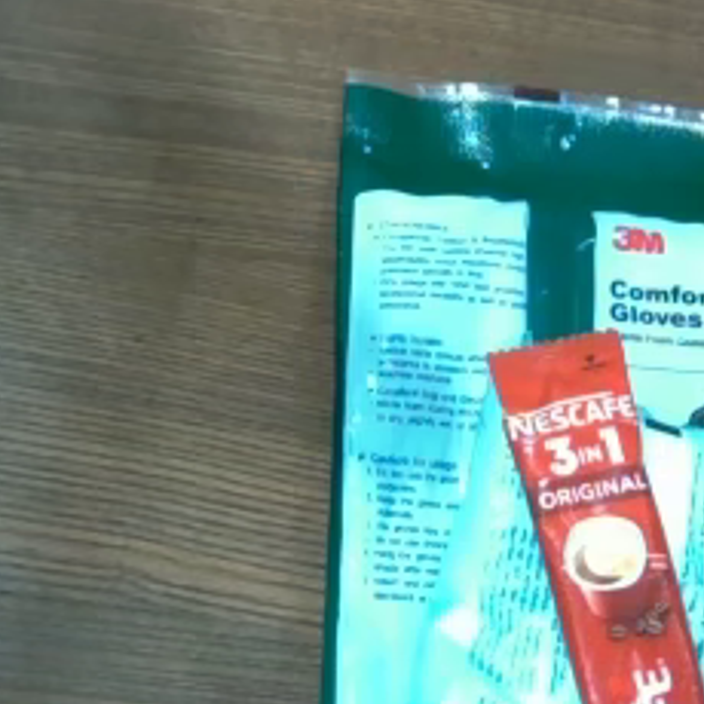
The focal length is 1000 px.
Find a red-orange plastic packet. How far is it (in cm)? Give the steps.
Location: (561, 378)
Edges: (558, 612), (677, 583)
Size in pixels = sqrt((677 - 558)^2 + (612 - 583)^2) = 122 px
Physical size: about 2.7 cm
Depth = focal length * physical size / size in pixels = 1000 * 2.7 / 122 = 22.1 cm
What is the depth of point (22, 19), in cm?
31.5
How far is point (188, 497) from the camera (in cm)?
27.1
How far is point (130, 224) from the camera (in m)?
0.296
